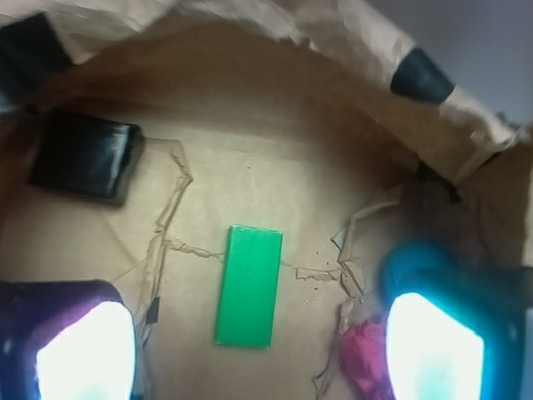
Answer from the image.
Q1. I'm about to grab the green block. How wide is it?
A1. About 31 mm

Q2. How long would the green block be if I held it up to a ruler?
A2. About 62 mm

Q3. How far does the black box lie from the point of view of this shot?
A3. About 177 mm

